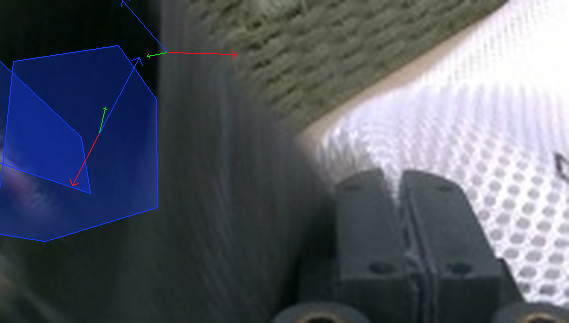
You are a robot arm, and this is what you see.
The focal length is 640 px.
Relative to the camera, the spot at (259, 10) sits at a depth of 30.9 cm.
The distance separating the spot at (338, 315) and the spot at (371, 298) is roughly 0.7 cm.
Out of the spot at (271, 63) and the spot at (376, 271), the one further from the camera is the spot at (271, 63).
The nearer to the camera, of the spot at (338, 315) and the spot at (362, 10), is the spot at (338, 315).
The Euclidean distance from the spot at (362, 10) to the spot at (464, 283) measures 28.0 cm.
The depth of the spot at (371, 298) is 7.7 cm.
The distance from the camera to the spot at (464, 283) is 7.5 cm.
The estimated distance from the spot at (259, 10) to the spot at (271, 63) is 2.8 cm.
